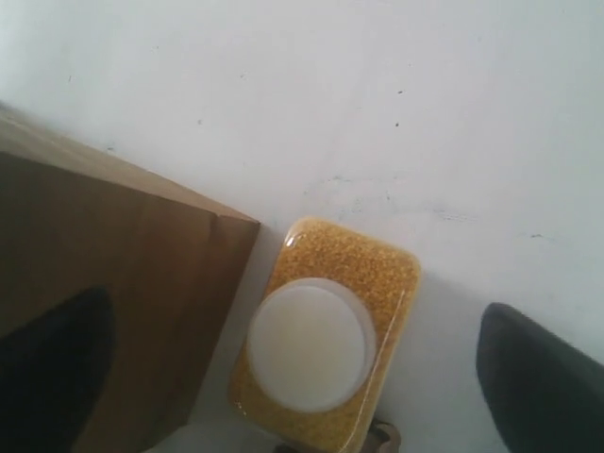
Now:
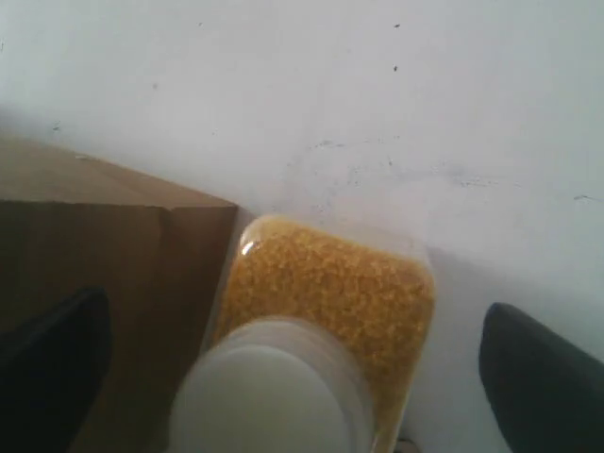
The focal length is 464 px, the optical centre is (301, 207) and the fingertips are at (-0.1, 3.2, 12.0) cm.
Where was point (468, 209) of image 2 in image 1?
[448, 240]
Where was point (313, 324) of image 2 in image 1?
[340, 284]
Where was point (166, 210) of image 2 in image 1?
[216, 216]
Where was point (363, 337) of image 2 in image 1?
[371, 298]
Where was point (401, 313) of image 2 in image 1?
[397, 284]
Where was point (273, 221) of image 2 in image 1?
[312, 219]
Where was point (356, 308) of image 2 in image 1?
[367, 279]
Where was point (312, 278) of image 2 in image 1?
[338, 259]
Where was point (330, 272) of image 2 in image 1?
[351, 255]
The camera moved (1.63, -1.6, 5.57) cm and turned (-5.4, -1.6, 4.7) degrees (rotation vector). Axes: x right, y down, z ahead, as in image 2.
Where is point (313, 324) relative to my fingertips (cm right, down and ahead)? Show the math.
Same point in image 1: (340, 284)
Lens distortion: small
Corrected for the turn = (340, 284) rotated by (5.4, 1.6, -4.7) degrees = (357, 236)
Shift in y = 236 - 324 = -88 px
Pixels from centre = 236 - 207 = 29 px
Depth = (focal length * move down - pixels from centre * move ahead) / shift = (464 * (-1.6) - 29 * 5.57) / (-88) = (-742.4 - 161.53) / (-88) = -903.93 / (-88) = 10.3 cm
Right of the camera = (x - centre x) * depth / focal length = (313 - 301) * 10.3 / 464 = 0.3 cm
Down from the camera = (y - centre y) * depth / focal length = (324 - 207) * 10.3 / 464 = 2.6 cm
From the fingertips = (right, down, depth) - fingertips = (0.3, 2.6, 10.3) - (-0.1, 3.2, 12.0) = (0.4, -0.6, -1.7) cm
Between the fingers? maybe
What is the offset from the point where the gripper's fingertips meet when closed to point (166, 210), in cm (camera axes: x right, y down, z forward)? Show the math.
Same point in image 1: (216, 216)
Lens distortion: small
Corrected for the turn = (216, 216) rotated by (5.4, 1.6, -4.7) degrees = (228, 179)
Shift in x = 228 - 166 = 62 px
Pixels from centre = 228 - 301 = -73 px
Depth = (focal length * move right - pixels from centre * move ahead) / shift = (464 * 1.63 - (-73) * 5.57) / 62 = (756.32 - (-406.61)) / 62 = 1162.93 / 62 = 18.8 cm
Right of the camera = (x - centre x) * depth / focal length = (166 - 301) * 18.8 / 464 = -5.5 cm
Down from the camera = (y - centre y) * depth / focal length = (210 - 207) * 18.8 / 464 = 0.1 cm
From the fingertips = (right, down, depth) - fingertips = (-5.5, 0.1, 18.8) - (-0.1, 3.2, 12.0) = (-5.4, -3.1, 6.8) cm
Between the fingers? no
